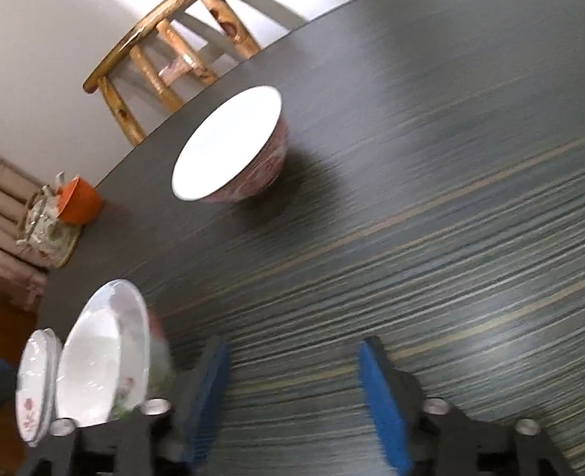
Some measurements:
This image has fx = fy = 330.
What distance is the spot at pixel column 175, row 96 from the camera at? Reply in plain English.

600 mm from the camera.

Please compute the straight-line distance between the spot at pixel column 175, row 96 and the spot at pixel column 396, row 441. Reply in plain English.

Looks like 688 mm.

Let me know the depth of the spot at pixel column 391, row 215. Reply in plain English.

194 mm from the camera.

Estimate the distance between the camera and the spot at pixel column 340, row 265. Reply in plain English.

198 mm or so.

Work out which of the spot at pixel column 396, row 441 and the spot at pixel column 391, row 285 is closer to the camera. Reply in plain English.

The nearer one is the spot at pixel column 396, row 441.

